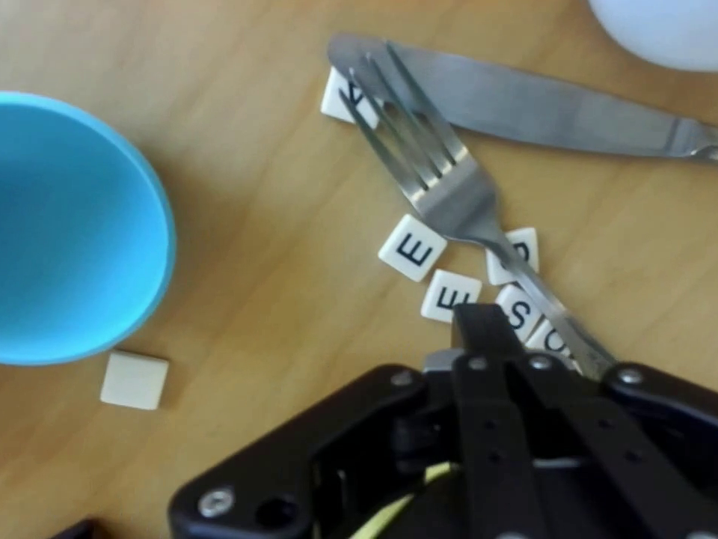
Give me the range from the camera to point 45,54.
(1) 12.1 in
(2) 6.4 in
2
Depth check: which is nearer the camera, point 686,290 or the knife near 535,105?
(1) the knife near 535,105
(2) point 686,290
1
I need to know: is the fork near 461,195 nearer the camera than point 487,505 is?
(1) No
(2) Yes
1
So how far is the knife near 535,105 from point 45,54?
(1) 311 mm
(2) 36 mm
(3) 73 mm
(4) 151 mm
4
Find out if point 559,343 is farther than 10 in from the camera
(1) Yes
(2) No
2
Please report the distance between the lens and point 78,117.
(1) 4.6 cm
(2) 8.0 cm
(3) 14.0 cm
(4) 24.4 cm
3
